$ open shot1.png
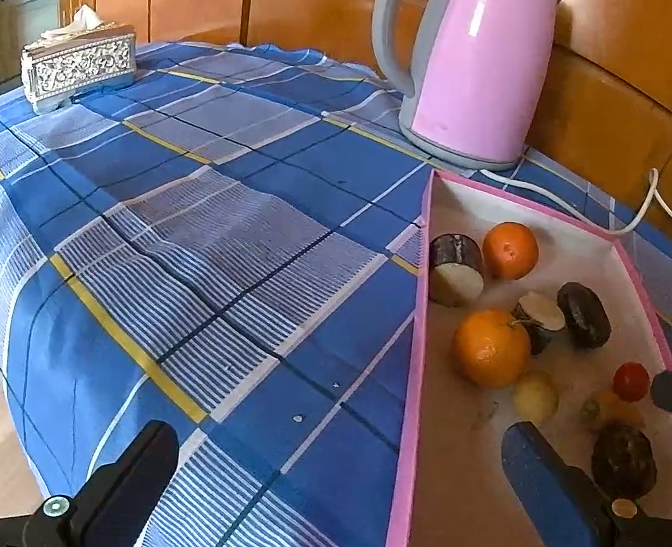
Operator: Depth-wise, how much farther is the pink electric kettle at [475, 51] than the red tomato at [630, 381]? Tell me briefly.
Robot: 12.1 centimeters more distance.
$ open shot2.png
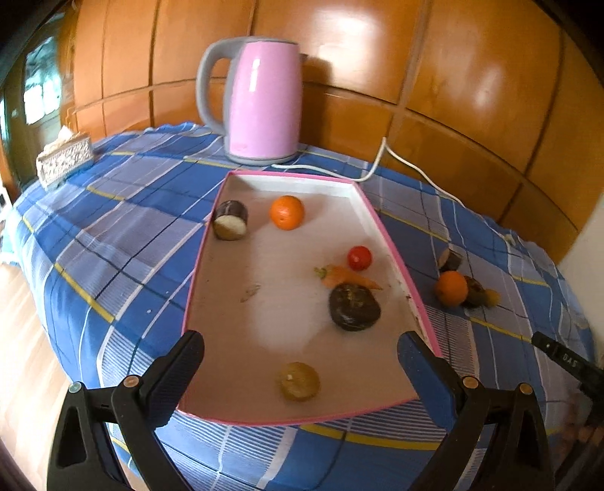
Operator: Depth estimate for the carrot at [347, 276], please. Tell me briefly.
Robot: 20.4 centimeters or so.
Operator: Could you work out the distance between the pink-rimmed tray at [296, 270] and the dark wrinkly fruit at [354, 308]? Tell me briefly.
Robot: Best guess: 7.2 centimeters.
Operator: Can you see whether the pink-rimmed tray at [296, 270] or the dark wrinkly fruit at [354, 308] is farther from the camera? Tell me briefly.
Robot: That would be the pink-rimmed tray.
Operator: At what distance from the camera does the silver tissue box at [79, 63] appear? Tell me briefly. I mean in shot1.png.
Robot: Estimated at 38.5 centimeters.
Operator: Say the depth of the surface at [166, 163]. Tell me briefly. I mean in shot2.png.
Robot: 36.9 centimeters from the camera.
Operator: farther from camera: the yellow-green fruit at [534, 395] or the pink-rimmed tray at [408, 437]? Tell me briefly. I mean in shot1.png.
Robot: The yellow-green fruit.
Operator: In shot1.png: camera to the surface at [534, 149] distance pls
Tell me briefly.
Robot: I'd say 48.3 centimeters.
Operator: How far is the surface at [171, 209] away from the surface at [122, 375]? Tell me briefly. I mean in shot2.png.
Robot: Approximately 21.8 centimeters.
